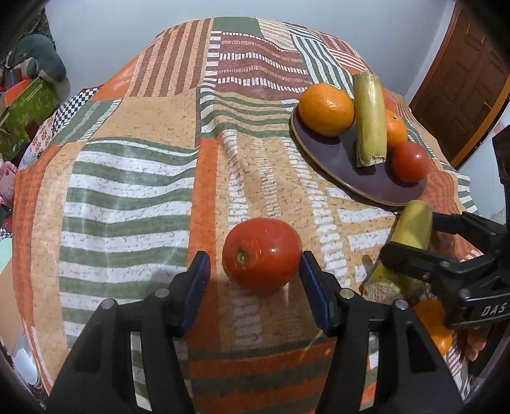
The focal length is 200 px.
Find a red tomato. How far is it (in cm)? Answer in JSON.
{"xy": [261, 255], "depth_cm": 9.6}
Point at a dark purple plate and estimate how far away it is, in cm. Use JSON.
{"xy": [376, 183], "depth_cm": 18.1}
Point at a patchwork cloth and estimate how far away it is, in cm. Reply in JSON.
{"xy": [183, 148], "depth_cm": 18.0}
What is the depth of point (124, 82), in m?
0.21
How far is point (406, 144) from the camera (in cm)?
16.6
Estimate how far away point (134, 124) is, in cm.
17.2
